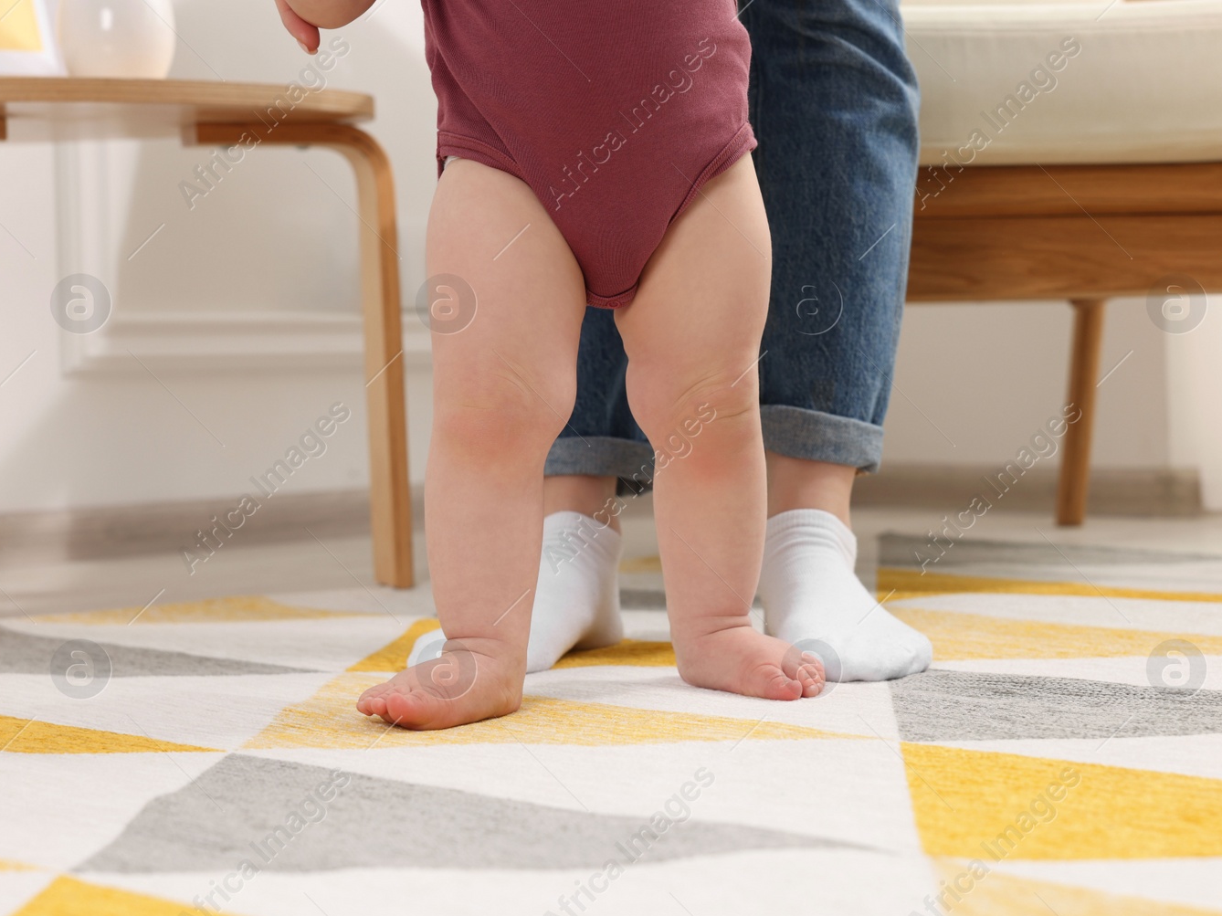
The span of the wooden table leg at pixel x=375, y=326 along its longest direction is 1.4 ft.
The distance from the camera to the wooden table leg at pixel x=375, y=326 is 5.5 ft.
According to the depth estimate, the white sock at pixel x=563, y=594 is 4.0 ft from the camera.
